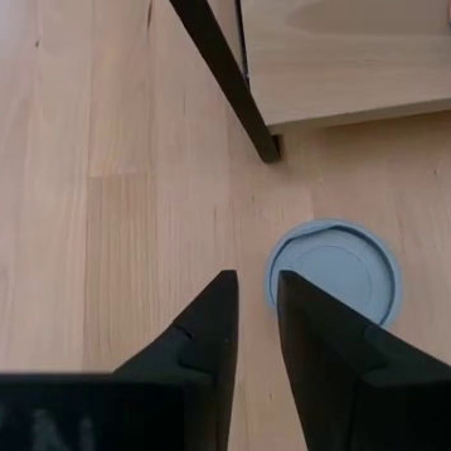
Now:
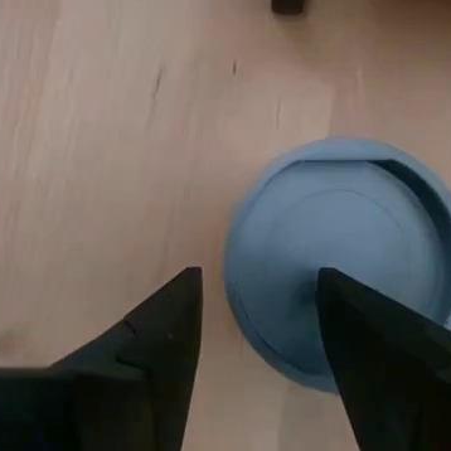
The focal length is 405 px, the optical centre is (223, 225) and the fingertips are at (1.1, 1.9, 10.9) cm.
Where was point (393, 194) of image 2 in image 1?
[353, 243]
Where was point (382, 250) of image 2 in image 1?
[350, 274]
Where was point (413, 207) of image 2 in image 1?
[366, 248]
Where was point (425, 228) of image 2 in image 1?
[375, 258]
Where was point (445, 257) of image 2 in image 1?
[389, 274]
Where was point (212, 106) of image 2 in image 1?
[245, 221]
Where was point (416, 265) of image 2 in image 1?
[374, 280]
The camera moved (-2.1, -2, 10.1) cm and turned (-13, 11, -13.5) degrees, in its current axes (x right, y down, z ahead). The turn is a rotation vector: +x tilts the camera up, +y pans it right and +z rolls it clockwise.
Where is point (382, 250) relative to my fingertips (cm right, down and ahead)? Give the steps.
Match in image 1: (350, 274)
Lens distortion: small
Corrected for the turn = (350, 274) rotated by (13, -11, 13.5) degrees = (265, 200)
Disparity in x = 265 - 382 = -117 px
Pixels from centre = 265 - 223 = 42 px
Depth = (focal length * move right - pixels from centre * move ahead) / disparity = (405 * (-2.1) - 42 * 10.1) / (-117) = (-850.5 - 424.2) / (-117) = -1274.7 / (-117) = 10.9 cm
Right of the camera = (x - centre x) * depth / focal length = (382 - 223) * 10.9 / 405 = 4.3 cm
Down from the camera = (y - centre y) * depth / focal length = (250 - 225) * 10.9 / 405 = 0.7 cm
From the fingertips = (right, down, depth) - fingertips = (4.3, 0.7, 10.9) - (1.1, 1.9, 10.9) = (3.2, -1.2, 0.0) cm
Would the fingertips close on that exact spot? maybe
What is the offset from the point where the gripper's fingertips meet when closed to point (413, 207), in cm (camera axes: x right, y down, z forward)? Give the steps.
Match in image 1: (366, 248)
Lens distortion: small
Corrected for the turn = (366, 248) rotated by (13, -11, 13.5) degrees = (286, 180)
Disparity in x = 286 - 413 = -127 px
Pixels from centre = 286 - 223 = 63 px
Depth = (focal length * move right - pixels from centre * move ahead) / disparity = (405 * (-2.1) - 63 * 10.1) / (-127) = (-850.5 - 636.3) / (-127) = -1486.8 / (-127) = 11.7 cm
Right of the camera = (x - centre x) * depth / focal length = (413 - 223) * 11.7 / 405 = 5.5 cm
Down from the camera = (y - centre y) * depth / focal length = (207 - 225) * 11.7 / 405 = -0.5 cm
From the fingertips = (right, down, depth) - fingertips = (5.5, -0.5, 11.7) - (1.1, 1.9, 10.9) = (4.4, -2.4, 0.8) cm
Would the fingertips close on that exact spot? no
